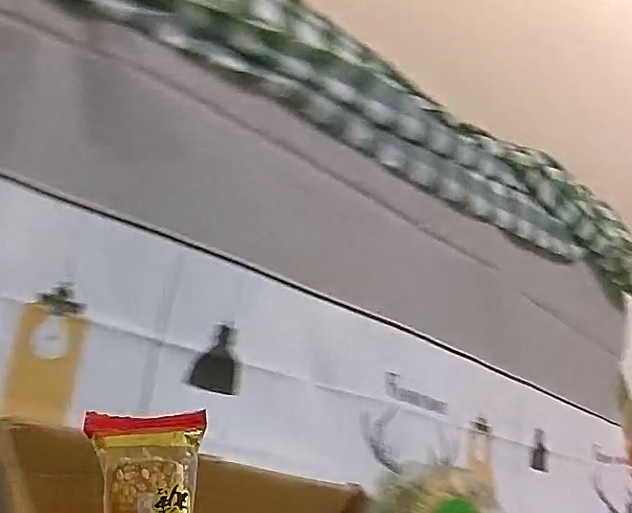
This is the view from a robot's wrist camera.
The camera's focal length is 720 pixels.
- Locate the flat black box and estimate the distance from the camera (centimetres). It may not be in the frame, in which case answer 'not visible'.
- not visible
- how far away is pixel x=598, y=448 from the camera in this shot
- Estimated at 121.3 centimetres.
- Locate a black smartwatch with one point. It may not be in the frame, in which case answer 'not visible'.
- not visible
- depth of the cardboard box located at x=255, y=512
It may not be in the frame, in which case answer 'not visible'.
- Somewhere near 44.3 centimetres.
